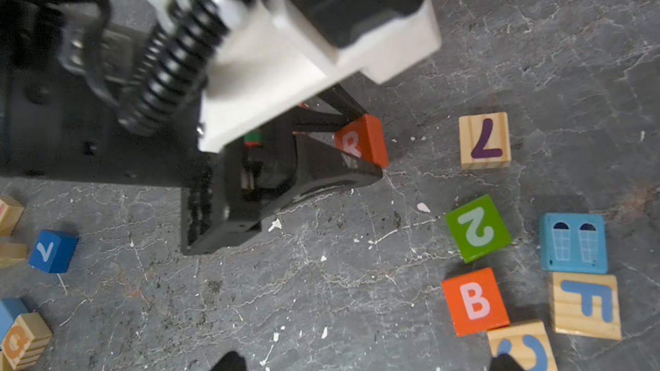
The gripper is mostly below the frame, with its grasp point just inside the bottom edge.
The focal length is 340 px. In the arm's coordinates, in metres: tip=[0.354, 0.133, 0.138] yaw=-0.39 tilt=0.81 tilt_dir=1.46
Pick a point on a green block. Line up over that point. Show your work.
Green block: pixel (477, 225)
Going straight down, the gripper lands at: (431, 323)
Error right in the image: about 0.030 m
Error up in the image: about 0.052 m
Image right, in the arm's axes = (cos(yaw), sin(yaw)) = (cos(-0.39), sin(-0.39)) = (0.925, -0.380)
Image up, in the arm's axes = (-sin(yaw), cos(yaw)) = (0.380, 0.925)
Move = error right * image right + error up * image up = 0.030 * (0.925, -0.380) + 0.052 * (0.380, 0.925) = (0.048, 0.037) m
New position = tip + move = (0.354, 0.133) + (0.048, 0.037) = (0.402, 0.170) m
Distance to move = sqrt(0.048^2 + 0.037^2) = 0.061 m
Lined up already (within 0.02 m)? 0.061 >= 0.02, so no
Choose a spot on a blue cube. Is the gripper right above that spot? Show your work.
Blue cube: pixel (572, 234)
Going straight down, the gripper lands at: (431, 323)
Error right in the image: about 0.080 m
Error up in the image: about 0.046 m
Image right, in the arm's axes = (cos(yaw), sin(yaw)) = (cos(-0.39), sin(-0.39)) = (0.925, -0.380)
Image up, in the arm's axes = (-sin(yaw), cos(yaw)) = (0.380, 0.925)
Move = error right * image right + error up * image up = 0.080 * (0.925, -0.380) + 0.046 * (0.380, 0.925) = (0.091, 0.012) m
New position = tip + move = (0.354, 0.133) + (0.091, 0.012) = (0.445, 0.145) m
Distance to move = sqrt(0.091^2 + 0.012^2) = 0.092 m
Lined up (within 0.02 m)? 0.092 >= 0.02, so no
